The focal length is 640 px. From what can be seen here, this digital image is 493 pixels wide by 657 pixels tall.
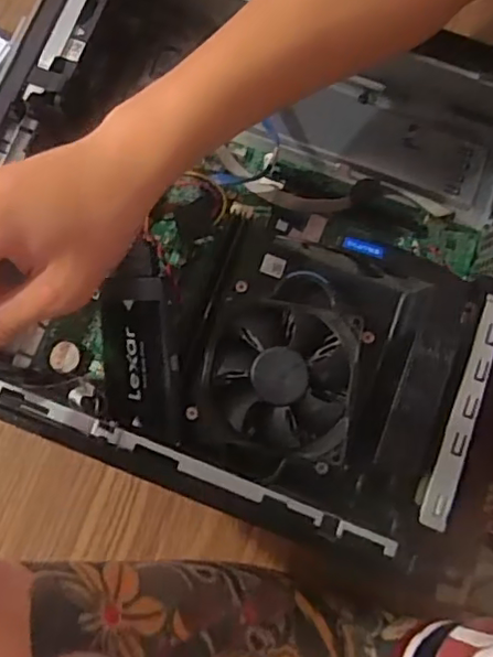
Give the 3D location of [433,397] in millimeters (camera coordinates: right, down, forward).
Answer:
(94, 33, 334)

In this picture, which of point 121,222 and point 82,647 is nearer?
point 82,647

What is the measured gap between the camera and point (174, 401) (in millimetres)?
366

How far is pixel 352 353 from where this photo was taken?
362 millimetres

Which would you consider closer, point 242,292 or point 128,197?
point 128,197

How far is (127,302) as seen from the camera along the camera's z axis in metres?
0.37

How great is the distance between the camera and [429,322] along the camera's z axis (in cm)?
33.5

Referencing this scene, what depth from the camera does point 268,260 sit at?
38.1 cm

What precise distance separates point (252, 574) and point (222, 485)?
4.3 cm

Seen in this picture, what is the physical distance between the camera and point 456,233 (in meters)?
0.44

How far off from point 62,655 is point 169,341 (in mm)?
160

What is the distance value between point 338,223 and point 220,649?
0.26m

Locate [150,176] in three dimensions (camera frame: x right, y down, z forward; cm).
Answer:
(-4.4, -7.0, 28.5)

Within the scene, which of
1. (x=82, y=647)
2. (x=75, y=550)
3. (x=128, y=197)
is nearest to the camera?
(x=82, y=647)

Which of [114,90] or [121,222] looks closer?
[121,222]

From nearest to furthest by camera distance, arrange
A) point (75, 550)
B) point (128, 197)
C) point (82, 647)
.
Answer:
point (82, 647) → point (128, 197) → point (75, 550)

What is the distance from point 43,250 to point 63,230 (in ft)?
0.04

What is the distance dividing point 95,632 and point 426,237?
1.020ft

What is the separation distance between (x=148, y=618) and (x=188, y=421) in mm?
115

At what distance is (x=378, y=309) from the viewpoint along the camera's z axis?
378 millimetres

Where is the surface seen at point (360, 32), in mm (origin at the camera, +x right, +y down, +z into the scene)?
(57, -149, 306)

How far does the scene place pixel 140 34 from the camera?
1.364ft

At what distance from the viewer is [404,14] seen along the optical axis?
0.31 metres
